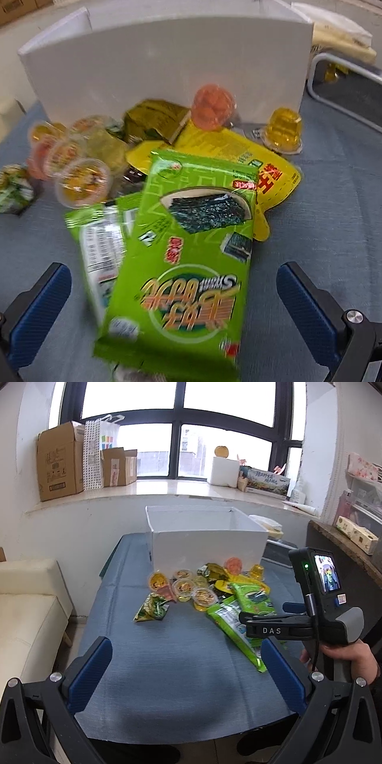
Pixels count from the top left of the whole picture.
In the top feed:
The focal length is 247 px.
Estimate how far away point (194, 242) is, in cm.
12.2
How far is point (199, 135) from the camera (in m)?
0.191
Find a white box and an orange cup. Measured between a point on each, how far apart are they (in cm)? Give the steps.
White box: pixel (168, 57), depth: about 18.9 cm
Orange cup: pixel (213, 105), depth: about 19.9 cm
Gap in the image plane: about 5.6 cm
Depth gap = 19.9 - 18.9 = 1.0 cm
Total distance = sqrt(gap in the image plane^2 + depth gap^2) = sqrt(5.6^2 + 1.0^2) = 5.7 cm
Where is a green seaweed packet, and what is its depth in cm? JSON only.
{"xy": [189, 266], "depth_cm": 11.6}
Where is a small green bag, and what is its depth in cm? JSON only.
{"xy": [12, 193], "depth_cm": 19.5}
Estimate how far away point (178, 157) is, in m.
0.152
